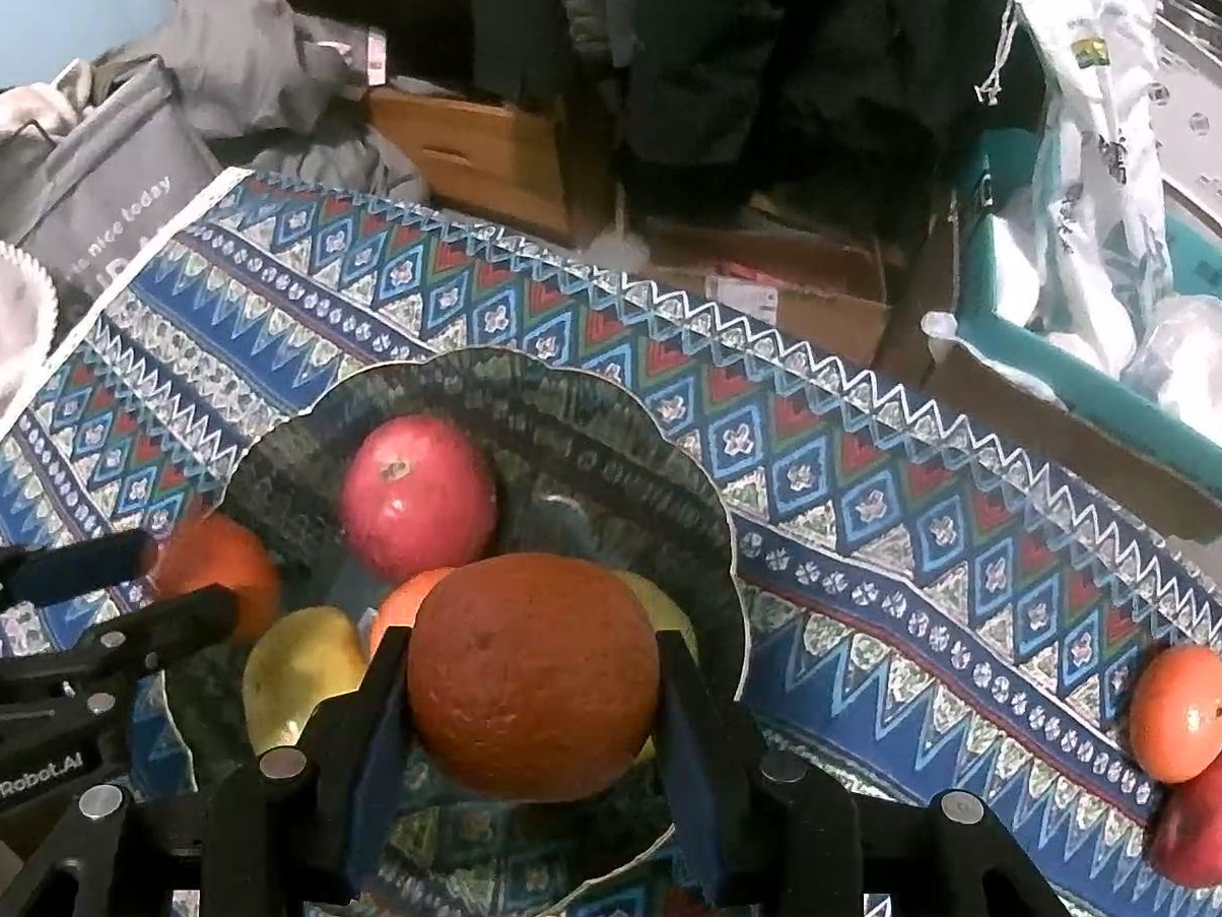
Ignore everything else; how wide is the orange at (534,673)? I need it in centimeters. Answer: Around 4.1 centimeters, I'd say.
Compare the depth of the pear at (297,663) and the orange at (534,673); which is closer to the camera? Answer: The closer one is the orange.
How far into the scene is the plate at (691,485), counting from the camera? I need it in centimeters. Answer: 22.9 centimeters.
